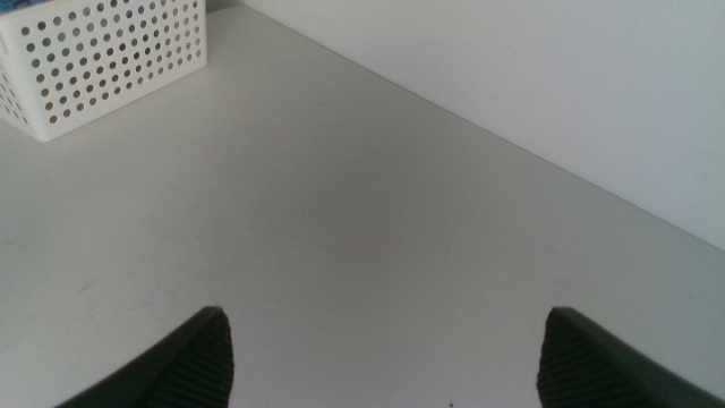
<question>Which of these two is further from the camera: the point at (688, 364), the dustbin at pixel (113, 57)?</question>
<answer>dustbin at pixel (113, 57)</answer>
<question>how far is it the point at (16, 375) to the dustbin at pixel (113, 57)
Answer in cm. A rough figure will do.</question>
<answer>34</answer>
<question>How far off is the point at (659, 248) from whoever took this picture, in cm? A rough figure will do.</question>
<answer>53</answer>
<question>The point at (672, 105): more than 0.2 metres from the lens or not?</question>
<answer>yes</answer>
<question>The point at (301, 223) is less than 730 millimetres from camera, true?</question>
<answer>yes</answer>
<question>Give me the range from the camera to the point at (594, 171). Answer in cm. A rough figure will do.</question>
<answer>60</answer>
